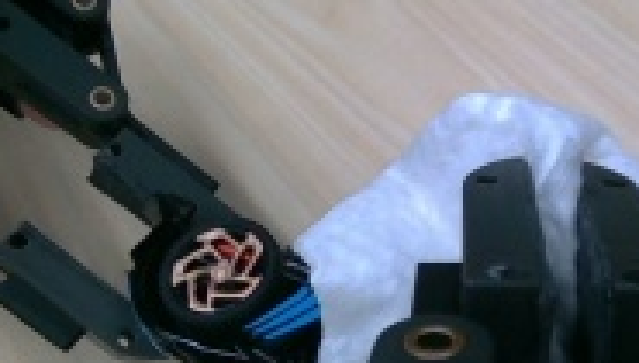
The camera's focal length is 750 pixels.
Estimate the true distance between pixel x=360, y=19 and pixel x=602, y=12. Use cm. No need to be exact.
9 centimetres
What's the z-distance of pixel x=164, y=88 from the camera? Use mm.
270 millimetres
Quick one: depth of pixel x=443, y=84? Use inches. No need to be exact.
10 inches
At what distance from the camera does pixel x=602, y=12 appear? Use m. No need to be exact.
0.26 metres
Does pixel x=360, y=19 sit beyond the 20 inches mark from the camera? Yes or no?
No
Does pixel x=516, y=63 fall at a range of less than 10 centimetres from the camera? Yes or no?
No
